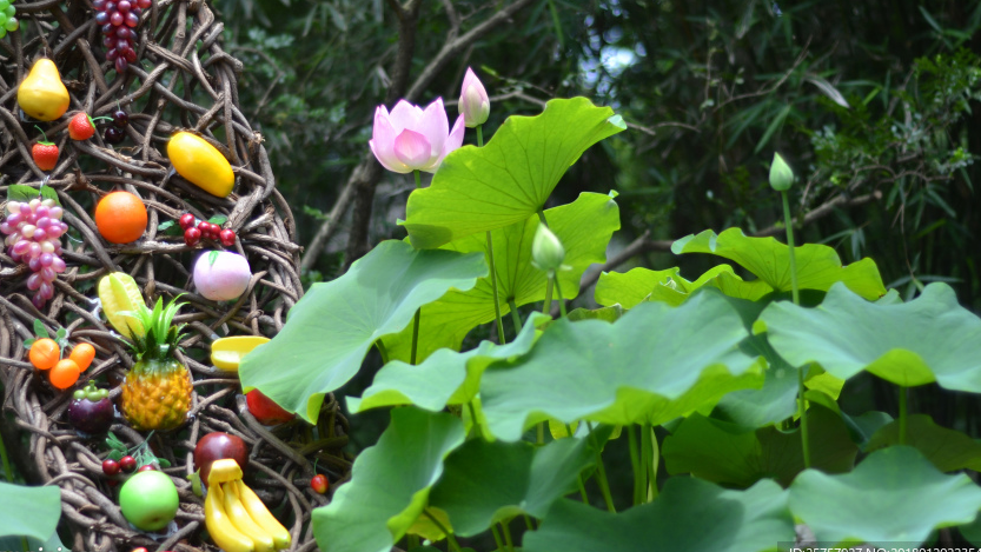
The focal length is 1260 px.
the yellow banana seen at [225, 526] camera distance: 1862 mm
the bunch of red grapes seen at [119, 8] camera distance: 2136 mm
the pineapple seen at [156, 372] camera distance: 1963 mm
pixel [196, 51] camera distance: 2209 mm
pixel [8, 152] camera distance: 2104 mm
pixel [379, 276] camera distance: 2083 mm
